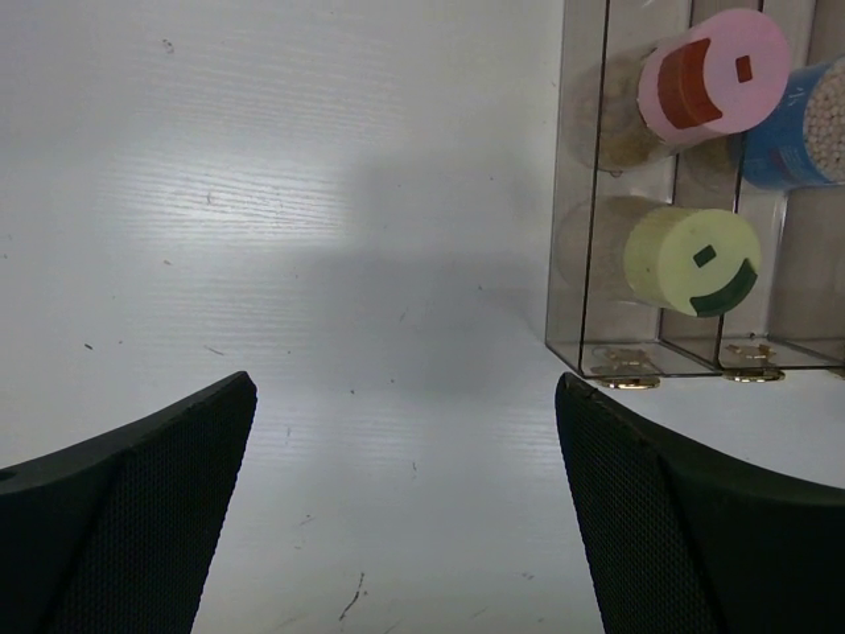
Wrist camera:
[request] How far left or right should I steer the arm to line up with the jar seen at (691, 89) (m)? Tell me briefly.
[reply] 0.112m to the right.
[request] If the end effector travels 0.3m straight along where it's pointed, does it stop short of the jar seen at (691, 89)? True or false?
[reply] false
